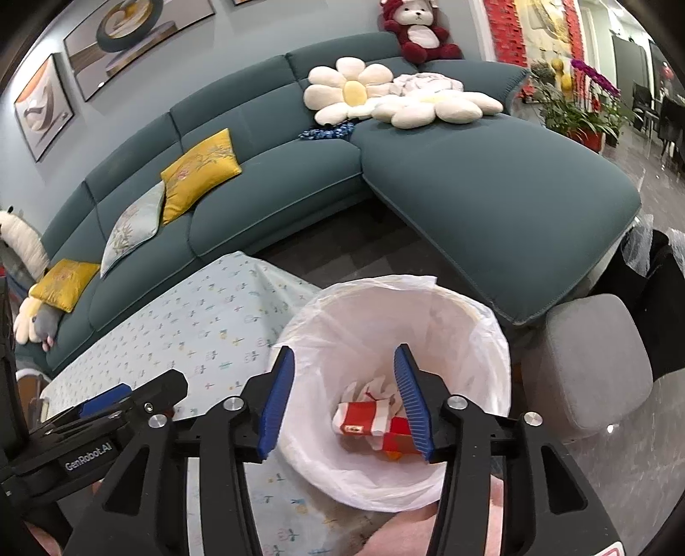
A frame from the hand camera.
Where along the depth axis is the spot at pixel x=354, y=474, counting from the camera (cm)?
21.7 centimeters

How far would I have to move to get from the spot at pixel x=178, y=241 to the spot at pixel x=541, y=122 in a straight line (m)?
1.993 meters

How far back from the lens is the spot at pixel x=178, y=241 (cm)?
84.7 centimeters

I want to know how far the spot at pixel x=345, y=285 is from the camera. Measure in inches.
13.0 inches

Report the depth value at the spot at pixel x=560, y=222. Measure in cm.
38.7 centimeters

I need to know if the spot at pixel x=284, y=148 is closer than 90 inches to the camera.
yes

